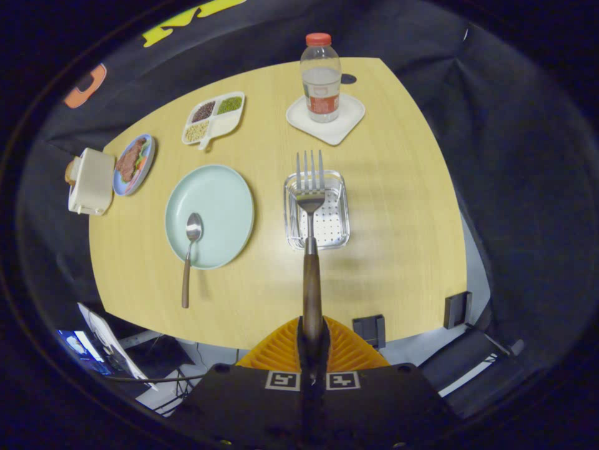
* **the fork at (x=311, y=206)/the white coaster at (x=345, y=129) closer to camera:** The fork.
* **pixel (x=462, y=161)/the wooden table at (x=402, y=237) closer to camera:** The wooden table at (x=402, y=237).
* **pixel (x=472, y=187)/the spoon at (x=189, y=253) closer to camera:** The spoon at (x=189, y=253).
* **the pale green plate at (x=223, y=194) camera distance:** 35 cm.
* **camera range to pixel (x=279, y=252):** 33 cm.
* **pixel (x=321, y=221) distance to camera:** 32 cm.
